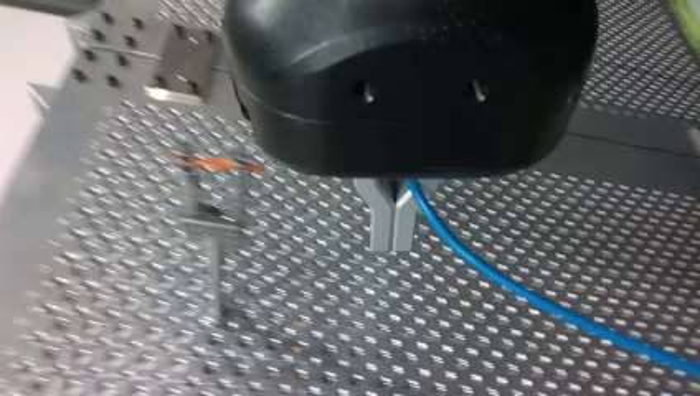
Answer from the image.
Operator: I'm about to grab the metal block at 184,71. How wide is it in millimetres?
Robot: Approx. 51 millimetres.
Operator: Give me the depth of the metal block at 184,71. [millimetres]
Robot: Approx. 488 millimetres.
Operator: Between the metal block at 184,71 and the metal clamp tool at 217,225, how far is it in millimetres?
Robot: Approx. 285 millimetres.
